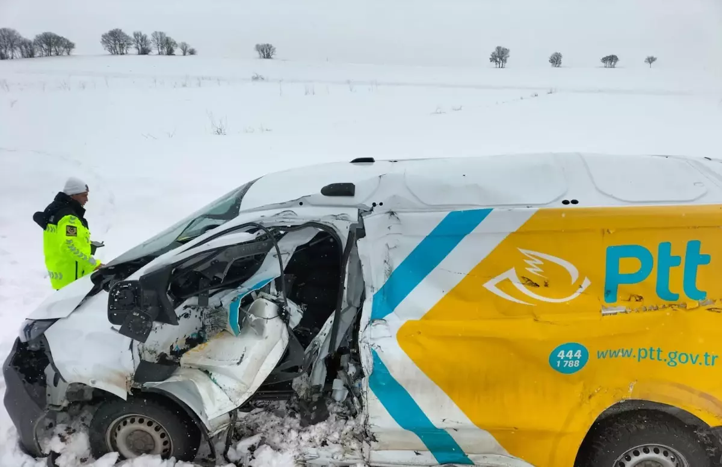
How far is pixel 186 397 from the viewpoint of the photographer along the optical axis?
107 inches

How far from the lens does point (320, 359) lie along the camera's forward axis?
3012mm

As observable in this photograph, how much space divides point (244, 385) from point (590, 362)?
2005mm

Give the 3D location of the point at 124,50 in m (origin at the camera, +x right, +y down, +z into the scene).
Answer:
(-24.35, -18.81, 46.28)

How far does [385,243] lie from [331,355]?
947 millimetres

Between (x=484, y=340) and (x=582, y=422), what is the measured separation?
0.67 meters

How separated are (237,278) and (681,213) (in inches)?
104

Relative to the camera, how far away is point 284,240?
290cm

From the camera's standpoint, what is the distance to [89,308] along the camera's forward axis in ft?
9.32

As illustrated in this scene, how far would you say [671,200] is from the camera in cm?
249

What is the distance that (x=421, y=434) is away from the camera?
257cm

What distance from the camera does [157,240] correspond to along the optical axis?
3.23 meters

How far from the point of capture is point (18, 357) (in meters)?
2.85

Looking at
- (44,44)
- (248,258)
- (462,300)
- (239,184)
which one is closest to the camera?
(462,300)

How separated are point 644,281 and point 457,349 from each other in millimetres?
1054

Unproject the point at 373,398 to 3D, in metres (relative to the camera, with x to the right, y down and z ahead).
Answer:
(0.07, 0.95, 2.59)

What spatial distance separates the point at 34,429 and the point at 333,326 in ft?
6.50

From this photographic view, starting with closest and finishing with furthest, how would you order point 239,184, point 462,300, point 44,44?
point 462,300 → point 239,184 → point 44,44

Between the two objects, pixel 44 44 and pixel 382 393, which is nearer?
pixel 382 393

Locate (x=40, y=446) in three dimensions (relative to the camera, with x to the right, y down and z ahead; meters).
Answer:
(-2.05, 1.36, 2.88)

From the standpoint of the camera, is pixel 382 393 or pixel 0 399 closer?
pixel 382 393

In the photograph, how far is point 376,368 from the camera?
255cm

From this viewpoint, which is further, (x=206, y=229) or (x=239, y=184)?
(x=239, y=184)
